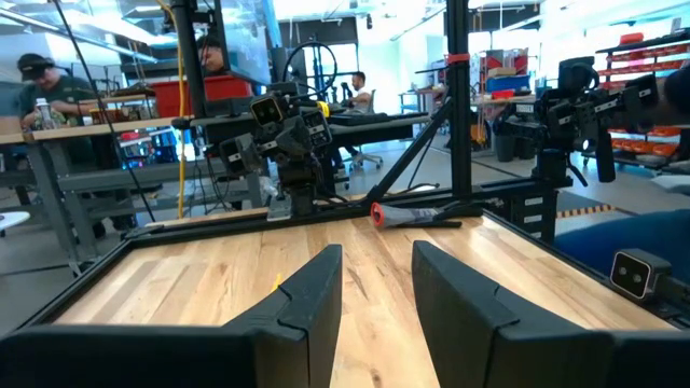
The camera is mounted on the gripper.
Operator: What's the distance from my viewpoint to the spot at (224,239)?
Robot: From the lens, the spot at (224,239) is about 0.72 m away.
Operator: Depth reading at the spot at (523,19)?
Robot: The spot at (523,19) has a depth from the camera of 5.12 m.
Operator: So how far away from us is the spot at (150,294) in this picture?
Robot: Measured from the camera, the spot at (150,294) is 0.53 m away.
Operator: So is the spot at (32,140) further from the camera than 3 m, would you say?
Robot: no
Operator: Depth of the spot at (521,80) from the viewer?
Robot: The distance between the lens and the spot at (521,80) is 4.58 m.
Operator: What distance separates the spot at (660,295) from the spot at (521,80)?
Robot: The vector from the spot at (660,295) to the spot at (521,80) has a length of 4.93 m.
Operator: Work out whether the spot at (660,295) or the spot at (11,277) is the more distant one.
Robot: Of the spot at (660,295) and the spot at (11,277), the more distant from the viewpoint is the spot at (11,277).
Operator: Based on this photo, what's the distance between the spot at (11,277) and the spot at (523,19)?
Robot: distance from the spot at (11,277) to the spot at (523,19) is roughly 6.50 m
